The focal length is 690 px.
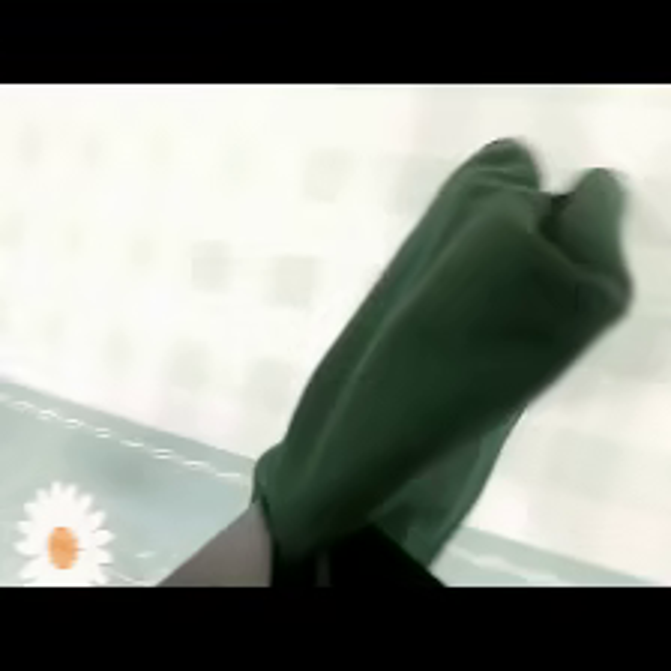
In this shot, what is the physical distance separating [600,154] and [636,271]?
7.4 cm

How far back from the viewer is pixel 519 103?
0.43 metres

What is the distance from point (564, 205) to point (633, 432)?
144 millimetres

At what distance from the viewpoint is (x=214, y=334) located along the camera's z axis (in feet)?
1.81

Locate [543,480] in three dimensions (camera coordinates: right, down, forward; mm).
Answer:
(160, 69, 436)

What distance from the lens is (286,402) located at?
0.52 meters

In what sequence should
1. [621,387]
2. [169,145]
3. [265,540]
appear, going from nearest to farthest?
[265,540], [621,387], [169,145]

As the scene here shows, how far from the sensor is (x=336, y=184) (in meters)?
0.50

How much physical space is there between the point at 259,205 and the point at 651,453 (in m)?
0.32

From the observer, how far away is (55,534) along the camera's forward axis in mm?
648

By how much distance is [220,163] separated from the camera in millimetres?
547

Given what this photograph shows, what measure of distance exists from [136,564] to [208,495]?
0.10 meters

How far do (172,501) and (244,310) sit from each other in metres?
0.17

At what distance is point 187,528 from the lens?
57.2 centimetres

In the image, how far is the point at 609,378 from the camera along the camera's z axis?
0.42m

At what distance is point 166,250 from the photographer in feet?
1.88

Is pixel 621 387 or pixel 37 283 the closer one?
pixel 621 387

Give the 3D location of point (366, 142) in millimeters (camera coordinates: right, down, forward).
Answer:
(54, -163, 486)

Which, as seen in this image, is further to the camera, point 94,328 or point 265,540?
point 94,328

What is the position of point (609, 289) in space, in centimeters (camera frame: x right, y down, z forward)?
(19.1, -5.0, 41.2)

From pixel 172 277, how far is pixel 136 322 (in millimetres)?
54

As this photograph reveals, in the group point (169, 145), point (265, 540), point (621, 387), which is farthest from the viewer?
point (169, 145)

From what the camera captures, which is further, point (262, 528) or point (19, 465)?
point (19, 465)
